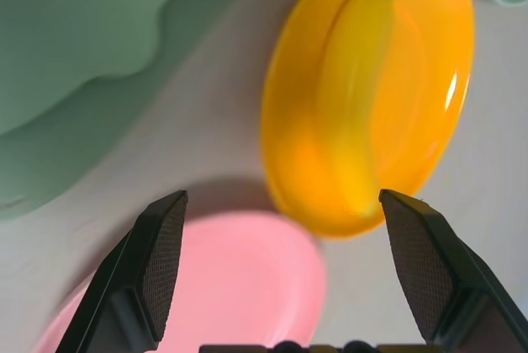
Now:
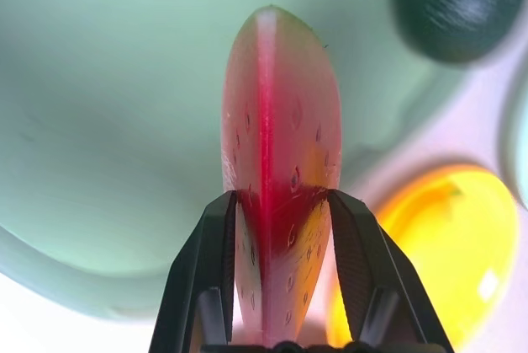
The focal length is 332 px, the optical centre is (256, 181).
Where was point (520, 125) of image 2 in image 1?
out of view
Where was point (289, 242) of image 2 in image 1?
out of view
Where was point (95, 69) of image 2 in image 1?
out of view
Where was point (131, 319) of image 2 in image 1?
[14, 229]
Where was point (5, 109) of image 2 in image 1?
out of view
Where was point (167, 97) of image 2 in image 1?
out of view
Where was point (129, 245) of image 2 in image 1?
out of view
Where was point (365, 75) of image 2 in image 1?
out of view
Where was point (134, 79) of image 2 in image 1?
out of view
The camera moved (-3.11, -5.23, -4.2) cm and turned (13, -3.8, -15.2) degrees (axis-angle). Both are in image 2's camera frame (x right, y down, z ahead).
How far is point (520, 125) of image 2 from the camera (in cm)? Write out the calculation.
Same point in image 1: out of view, so can't triangulate
Estimated depth: about 25.5 cm
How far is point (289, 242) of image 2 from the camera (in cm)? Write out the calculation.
Same point in image 1: out of view, so can't triangulate
Estimated depth: about 11.5 cm
